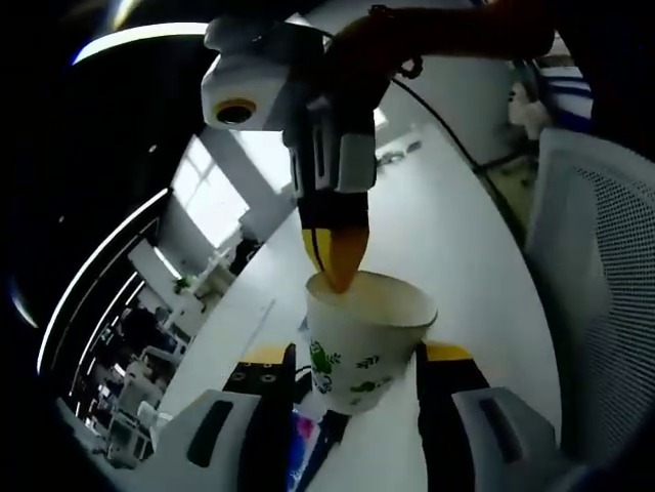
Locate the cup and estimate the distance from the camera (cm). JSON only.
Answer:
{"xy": [363, 338], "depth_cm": 8.9}

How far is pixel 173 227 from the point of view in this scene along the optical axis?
13.087 feet

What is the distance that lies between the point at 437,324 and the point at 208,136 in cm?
365.3

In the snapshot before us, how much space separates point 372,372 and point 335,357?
0.020 metres

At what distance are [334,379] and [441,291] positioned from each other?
8.52 inches

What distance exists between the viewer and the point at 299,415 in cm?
19.3

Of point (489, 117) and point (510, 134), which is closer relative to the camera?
point (510, 134)

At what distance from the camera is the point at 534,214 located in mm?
203

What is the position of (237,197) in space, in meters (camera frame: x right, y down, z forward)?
(-1.795, -0.872, 3.077)

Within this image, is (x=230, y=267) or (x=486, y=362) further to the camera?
(x=230, y=267)

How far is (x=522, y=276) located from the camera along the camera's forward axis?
0.671 ft

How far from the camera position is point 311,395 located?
25.2 centimetres

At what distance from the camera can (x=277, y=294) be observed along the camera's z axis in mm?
584

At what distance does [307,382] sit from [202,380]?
45.6 centimetres

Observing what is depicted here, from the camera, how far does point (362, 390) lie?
10.3cm

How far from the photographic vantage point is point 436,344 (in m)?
0.096

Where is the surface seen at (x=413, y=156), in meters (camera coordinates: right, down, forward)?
(0.286, -0.427, 0.880)

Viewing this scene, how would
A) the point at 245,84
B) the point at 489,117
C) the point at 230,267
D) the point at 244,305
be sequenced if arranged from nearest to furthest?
the point at 245,84, the point at 244,305, the point at 489,117, the point at 230,267
